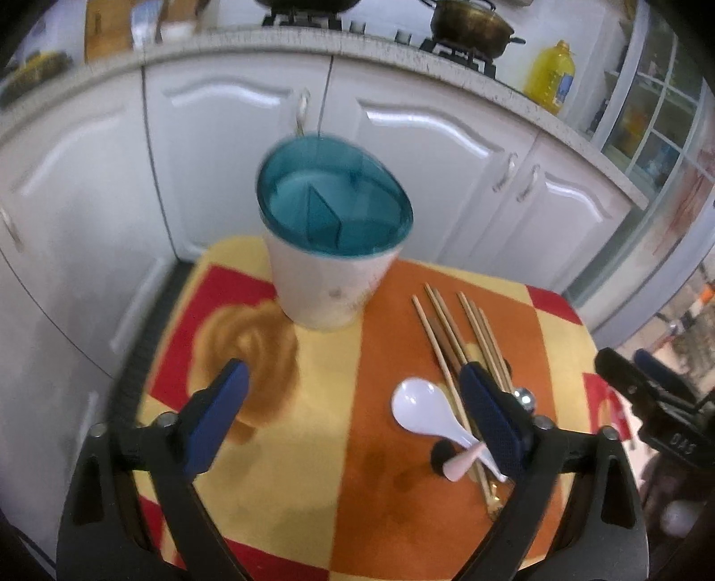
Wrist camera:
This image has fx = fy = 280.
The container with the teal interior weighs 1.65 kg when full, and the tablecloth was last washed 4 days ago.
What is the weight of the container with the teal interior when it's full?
1.65 kg
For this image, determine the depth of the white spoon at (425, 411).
Roughly 22.6cm.
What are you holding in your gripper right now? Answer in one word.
Nothing
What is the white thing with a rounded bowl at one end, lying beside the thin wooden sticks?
A white spoon
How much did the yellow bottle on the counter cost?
I can't tell from the photo.
